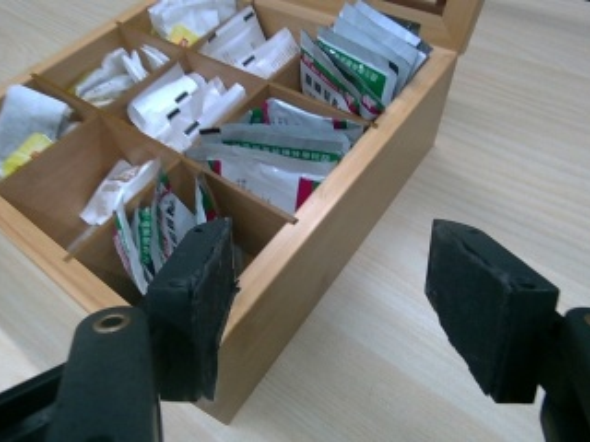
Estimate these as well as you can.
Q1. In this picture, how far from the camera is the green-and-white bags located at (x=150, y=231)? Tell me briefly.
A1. Maybe 172 mm.

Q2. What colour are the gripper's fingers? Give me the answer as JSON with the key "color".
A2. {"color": "black"}

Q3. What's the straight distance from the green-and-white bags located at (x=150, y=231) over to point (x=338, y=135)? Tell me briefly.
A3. Roughly 98 mm in a straight line.

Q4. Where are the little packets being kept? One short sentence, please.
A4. The packets are in the compartments of the wooden box.

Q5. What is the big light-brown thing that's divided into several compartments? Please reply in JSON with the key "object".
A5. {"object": "wooden box"}

